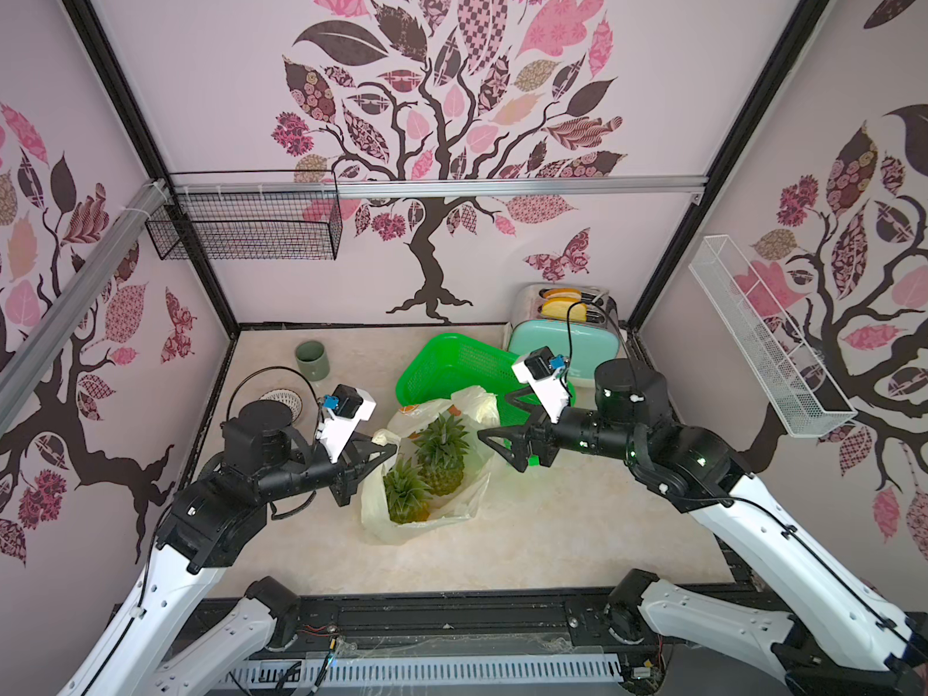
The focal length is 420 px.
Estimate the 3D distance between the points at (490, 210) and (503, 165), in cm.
11.0
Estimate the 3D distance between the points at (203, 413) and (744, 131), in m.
1.370
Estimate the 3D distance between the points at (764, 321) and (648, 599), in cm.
57.2
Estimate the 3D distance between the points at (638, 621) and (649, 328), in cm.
84.1
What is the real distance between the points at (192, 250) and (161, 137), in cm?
24.6
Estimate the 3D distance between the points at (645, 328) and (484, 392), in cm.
86.6
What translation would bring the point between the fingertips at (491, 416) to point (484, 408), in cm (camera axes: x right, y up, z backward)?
-1.6, 1.5, 3.5
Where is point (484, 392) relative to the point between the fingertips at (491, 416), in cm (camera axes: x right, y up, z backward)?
-1.4, 3.6, 1.5
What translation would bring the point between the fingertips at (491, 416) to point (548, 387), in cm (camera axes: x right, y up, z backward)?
5.1, 4.8, 10.5
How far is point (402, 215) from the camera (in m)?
1.023
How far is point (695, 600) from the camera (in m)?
0.586
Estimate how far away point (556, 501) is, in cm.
90.1
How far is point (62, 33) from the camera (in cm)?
68.5
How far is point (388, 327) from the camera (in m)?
1.241
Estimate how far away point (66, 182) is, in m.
0.688
